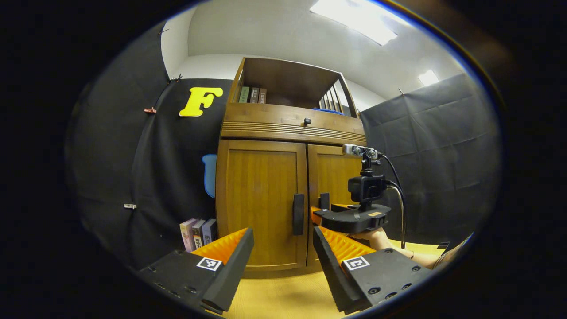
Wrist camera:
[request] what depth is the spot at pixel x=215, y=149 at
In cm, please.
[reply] The camera is 81.7 centimetres from the spot at pixel x=215, y=149.
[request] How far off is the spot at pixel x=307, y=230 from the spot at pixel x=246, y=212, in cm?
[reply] Best guess: 20.3 centimetres.
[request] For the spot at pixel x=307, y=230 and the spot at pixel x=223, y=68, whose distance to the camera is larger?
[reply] The spot at pixel x=223, y=68 is deeper.
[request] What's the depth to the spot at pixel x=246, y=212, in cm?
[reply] Its depth is about 37.9 centimetres.
